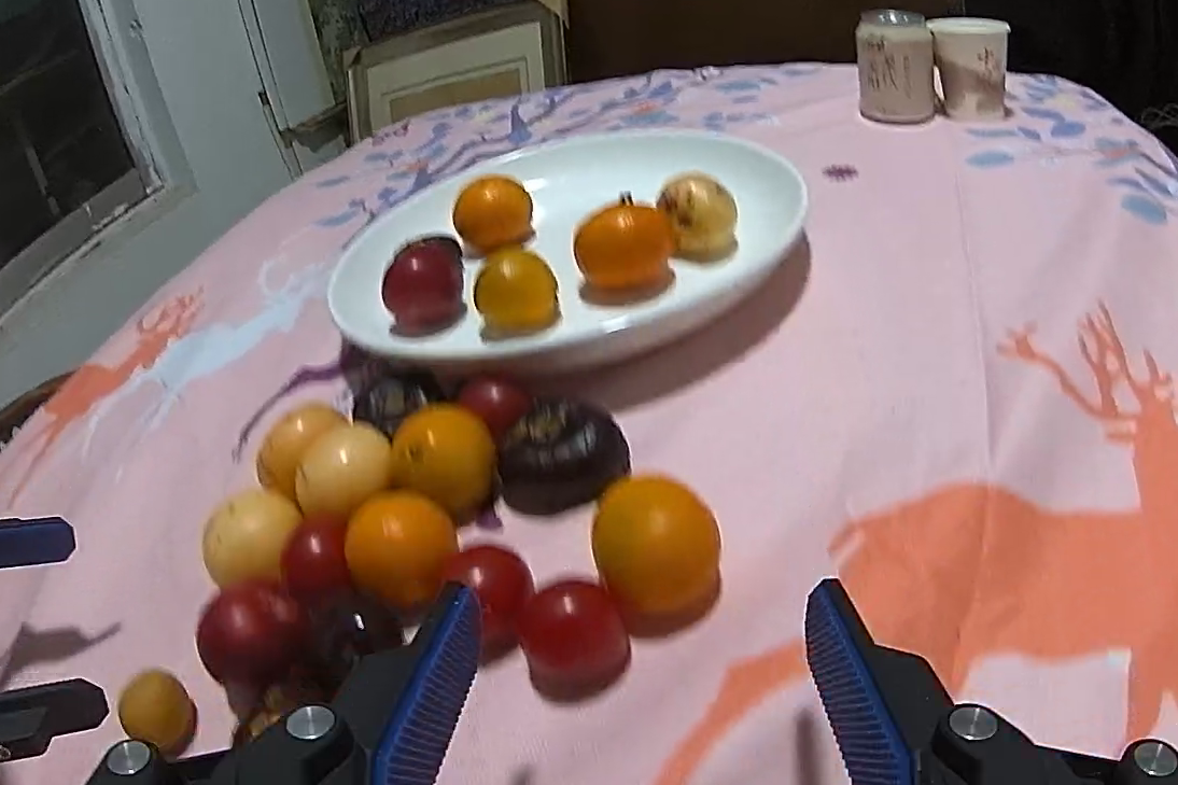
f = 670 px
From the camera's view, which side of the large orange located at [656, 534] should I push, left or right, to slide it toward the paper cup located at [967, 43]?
Left
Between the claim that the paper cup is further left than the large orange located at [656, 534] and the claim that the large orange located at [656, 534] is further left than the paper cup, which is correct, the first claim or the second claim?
The second claim
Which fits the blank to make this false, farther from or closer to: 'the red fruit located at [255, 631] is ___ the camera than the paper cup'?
Farther from
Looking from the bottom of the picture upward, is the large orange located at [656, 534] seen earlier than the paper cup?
Yes
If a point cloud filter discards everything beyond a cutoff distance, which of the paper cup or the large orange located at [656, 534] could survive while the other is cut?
The large orange
